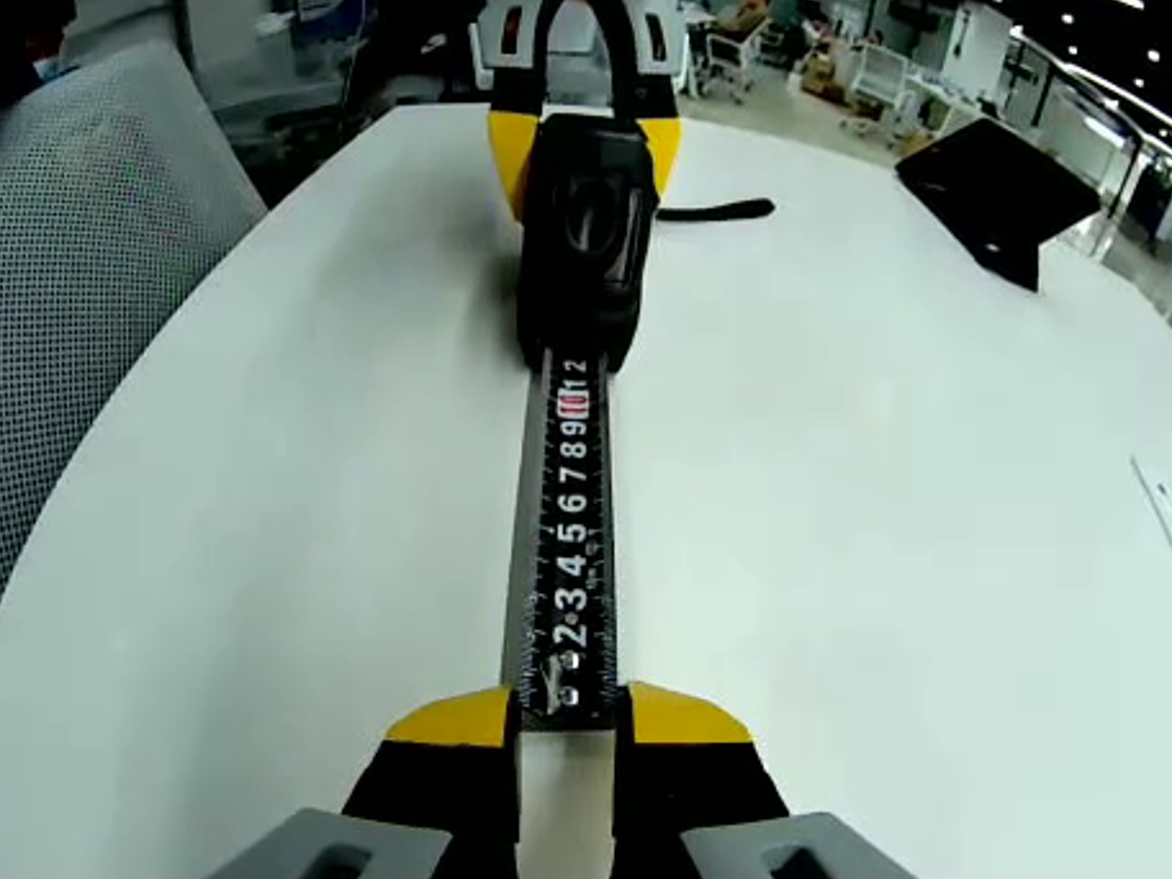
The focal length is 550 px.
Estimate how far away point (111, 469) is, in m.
0.15
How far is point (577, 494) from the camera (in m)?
0.15
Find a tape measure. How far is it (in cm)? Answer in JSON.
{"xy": [566, 651], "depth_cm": 12.3}
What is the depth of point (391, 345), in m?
0.21
